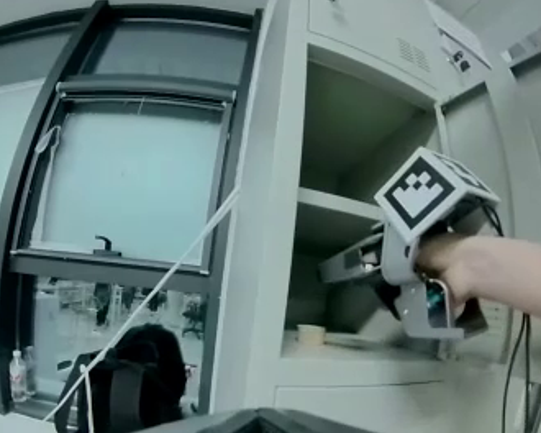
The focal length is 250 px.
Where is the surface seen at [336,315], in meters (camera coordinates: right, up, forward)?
(0.179, -0.253, 0.604)

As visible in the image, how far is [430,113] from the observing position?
431 millimetres

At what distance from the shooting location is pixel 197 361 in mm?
902

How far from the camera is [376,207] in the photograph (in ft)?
1.198

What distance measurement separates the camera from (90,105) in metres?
1.042

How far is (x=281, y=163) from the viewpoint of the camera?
27.6 centimetres

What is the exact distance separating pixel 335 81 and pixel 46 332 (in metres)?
1.353

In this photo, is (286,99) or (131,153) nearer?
(286,99)

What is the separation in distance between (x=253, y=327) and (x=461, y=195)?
215 mm

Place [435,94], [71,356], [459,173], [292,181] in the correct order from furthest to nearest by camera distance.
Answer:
[71,356] > [435,94] > [292,181] > [459,173]

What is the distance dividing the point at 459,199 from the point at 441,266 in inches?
2.55

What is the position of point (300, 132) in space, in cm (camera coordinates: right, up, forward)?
(3.5, 9.8, 29.5)

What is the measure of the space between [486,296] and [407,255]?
82mm

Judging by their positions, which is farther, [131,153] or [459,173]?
[131,153]

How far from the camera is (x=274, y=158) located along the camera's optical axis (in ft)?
0.905

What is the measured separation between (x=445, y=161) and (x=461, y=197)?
4.7cm

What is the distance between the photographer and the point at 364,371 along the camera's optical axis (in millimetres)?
232

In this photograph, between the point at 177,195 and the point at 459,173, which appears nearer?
the point at 459,173

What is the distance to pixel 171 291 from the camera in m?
0.934

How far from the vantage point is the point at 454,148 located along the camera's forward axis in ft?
1.191

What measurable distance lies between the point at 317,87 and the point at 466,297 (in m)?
0.398

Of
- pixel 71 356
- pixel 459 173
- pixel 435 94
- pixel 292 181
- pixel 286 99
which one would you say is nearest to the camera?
pixel 459 173

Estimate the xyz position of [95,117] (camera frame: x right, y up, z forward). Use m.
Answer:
(-0.789, 0.510, 1.031)
